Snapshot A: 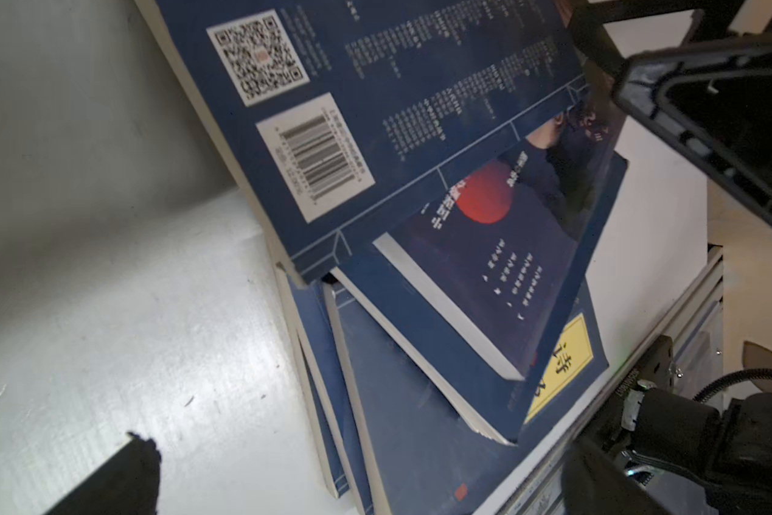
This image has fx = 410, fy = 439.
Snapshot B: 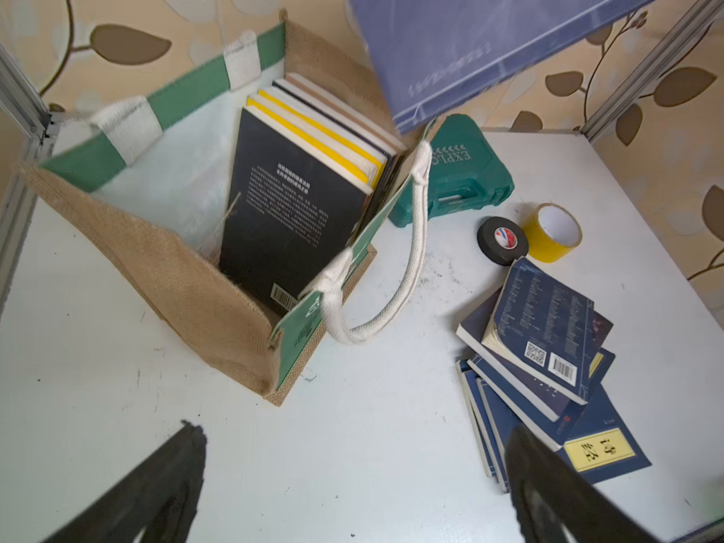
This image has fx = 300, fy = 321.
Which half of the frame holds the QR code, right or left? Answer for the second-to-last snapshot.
left
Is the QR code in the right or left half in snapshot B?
right
